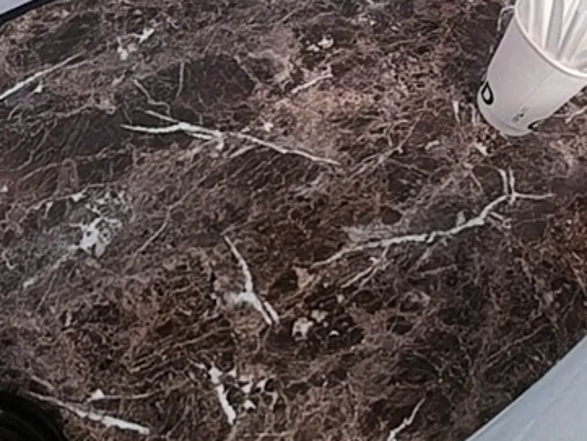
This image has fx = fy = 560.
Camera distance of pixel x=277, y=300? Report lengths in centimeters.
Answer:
38.0
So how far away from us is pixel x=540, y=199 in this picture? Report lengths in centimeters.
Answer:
45.0
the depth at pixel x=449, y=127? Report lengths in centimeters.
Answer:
46.4
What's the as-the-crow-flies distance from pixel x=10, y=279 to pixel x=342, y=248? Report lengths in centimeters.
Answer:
23.9
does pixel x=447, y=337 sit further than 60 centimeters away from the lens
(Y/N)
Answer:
N
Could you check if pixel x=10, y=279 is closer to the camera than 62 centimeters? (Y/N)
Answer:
Y
